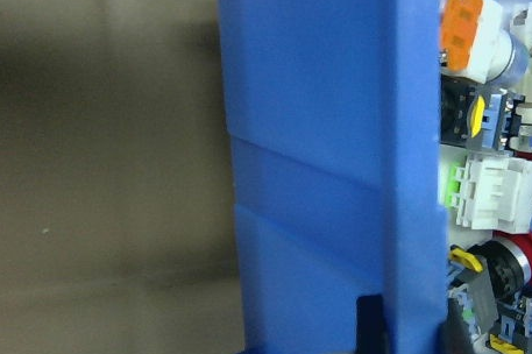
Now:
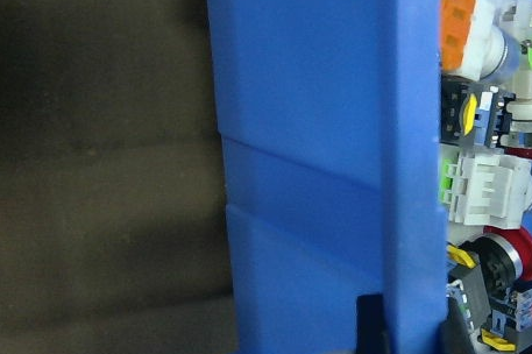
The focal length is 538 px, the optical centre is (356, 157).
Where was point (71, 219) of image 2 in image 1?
hidden
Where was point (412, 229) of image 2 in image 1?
moved
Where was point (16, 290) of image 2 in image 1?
hidden
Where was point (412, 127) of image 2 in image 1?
moved
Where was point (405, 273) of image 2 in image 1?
moved
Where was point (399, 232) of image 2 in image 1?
moved
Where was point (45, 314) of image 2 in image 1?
hidden
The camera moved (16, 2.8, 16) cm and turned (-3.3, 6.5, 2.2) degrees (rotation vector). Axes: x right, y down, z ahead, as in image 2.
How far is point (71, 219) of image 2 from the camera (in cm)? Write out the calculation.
In image 1: hidden, so can't triangulate
Depth: about 26.3 cm
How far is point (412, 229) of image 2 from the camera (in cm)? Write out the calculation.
In image 1: it moved, so can't triangulate
Depth: about 12.3 cm
